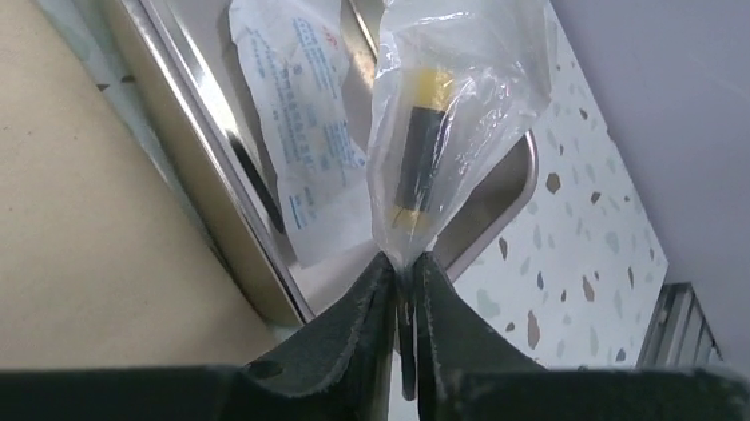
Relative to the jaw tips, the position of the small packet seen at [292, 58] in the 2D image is higher.
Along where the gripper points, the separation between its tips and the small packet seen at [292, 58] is 9.8 cm.
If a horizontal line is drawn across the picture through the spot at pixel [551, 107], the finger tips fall below it.
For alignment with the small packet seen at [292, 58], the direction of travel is left.
